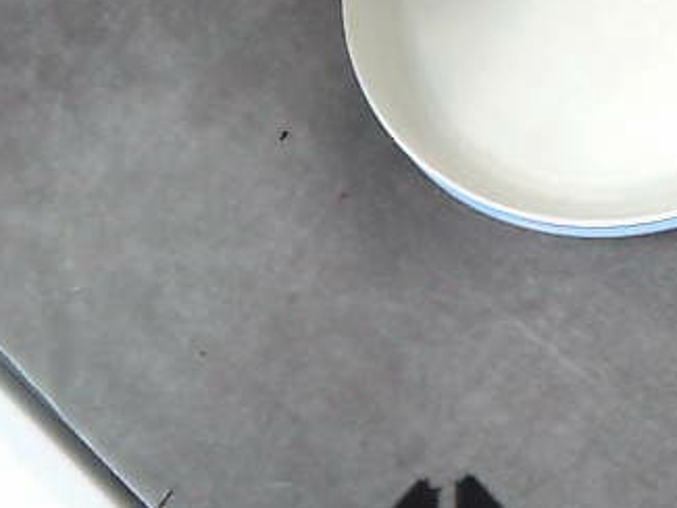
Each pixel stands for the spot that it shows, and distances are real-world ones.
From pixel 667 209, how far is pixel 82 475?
9.97 inches

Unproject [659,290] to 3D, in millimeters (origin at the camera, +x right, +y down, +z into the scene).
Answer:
(113, 13, 323)

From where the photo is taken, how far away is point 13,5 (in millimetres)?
503

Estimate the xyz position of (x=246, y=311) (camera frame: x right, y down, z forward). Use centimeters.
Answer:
(-3.7, 2.4, 39.0)

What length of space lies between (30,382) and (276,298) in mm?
119

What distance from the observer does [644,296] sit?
0.324 metres

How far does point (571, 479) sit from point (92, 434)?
20.1cm

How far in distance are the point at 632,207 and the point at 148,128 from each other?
0.744 feet

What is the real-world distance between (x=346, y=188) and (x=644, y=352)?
0.140 m

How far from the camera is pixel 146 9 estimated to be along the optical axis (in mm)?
464

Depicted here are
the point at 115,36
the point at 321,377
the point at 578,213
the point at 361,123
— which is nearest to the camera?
the point at 578,213

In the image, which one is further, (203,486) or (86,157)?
(86,157)

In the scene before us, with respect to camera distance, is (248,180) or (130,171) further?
(130,171)

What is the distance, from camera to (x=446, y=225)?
1.202ft

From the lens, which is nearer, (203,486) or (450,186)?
(450,186)

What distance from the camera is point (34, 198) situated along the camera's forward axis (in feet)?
1.495

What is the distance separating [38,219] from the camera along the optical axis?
0.451m

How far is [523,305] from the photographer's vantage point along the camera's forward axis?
34.3 cm

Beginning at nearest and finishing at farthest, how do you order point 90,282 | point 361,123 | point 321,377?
point 321,377
point 361,123
point 90,282

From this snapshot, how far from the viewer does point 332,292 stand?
37.7 cm

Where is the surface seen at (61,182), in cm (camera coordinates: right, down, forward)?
(-12.7, -3.3, 45.2)

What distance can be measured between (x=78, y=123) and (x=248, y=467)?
0.191 metres

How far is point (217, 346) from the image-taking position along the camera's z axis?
1.281 ft
